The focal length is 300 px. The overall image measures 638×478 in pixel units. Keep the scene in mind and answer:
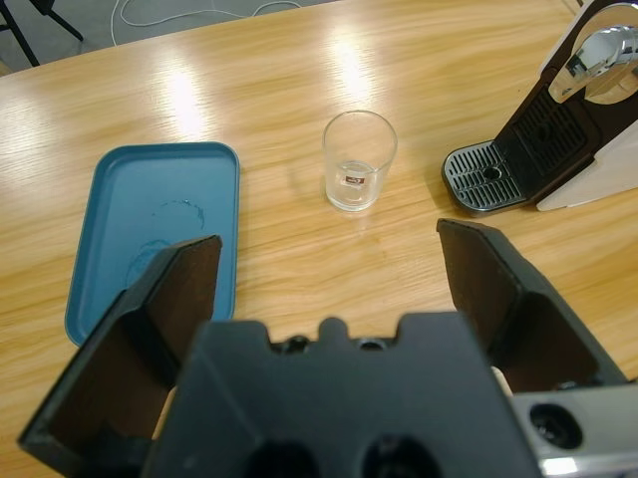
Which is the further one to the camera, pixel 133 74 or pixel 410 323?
pixel 133 74

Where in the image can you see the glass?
(359, 160)

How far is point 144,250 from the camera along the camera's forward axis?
12.91 inches

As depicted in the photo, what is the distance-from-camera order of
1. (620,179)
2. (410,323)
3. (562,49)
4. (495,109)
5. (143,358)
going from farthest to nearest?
(495,109) → (620,179) → (562,49) → (143,358) → (410,323)

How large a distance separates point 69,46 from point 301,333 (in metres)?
1.947

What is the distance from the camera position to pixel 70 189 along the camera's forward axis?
1.152 ft

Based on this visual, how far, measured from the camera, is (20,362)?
291mm

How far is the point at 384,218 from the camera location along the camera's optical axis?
345mm

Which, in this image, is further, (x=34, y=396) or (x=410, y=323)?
(x=34, y=396)

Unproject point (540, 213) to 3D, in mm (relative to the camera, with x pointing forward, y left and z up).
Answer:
(349, -254, 53)

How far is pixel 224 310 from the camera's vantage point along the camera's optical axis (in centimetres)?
30.6

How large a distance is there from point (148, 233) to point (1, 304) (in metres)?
0.171

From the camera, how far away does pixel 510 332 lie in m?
0.081

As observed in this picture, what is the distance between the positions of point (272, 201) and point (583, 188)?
33.3 cm

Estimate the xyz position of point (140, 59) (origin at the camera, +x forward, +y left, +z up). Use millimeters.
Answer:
(418, 265, 285)

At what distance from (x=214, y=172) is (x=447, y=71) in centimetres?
35.1

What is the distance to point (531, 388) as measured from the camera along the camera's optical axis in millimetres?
77

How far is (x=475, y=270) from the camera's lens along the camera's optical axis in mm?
97
